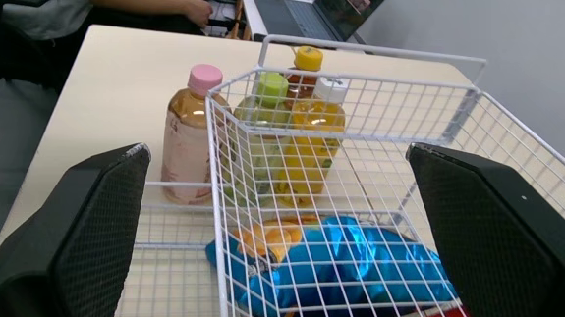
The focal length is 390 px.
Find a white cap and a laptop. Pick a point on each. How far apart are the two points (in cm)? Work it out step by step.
White cap: at (332, 90), depth: about 35.3 cm
Laptop: at (339, 10), depth: about 114.4 cm
Difference across the image: about 35.5 cm
Depth difference = 114.4 - 35.3 = 79.1 cm
Distance = sqrt(difference across the image^2 + depth difference^2) = sqrt(35.5^2 + 79.1^2) = 86.7 cm
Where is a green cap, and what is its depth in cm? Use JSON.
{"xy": [273, 83], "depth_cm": 34.0}
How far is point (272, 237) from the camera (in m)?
0.28
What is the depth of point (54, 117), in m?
0.46
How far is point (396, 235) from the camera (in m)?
0.29
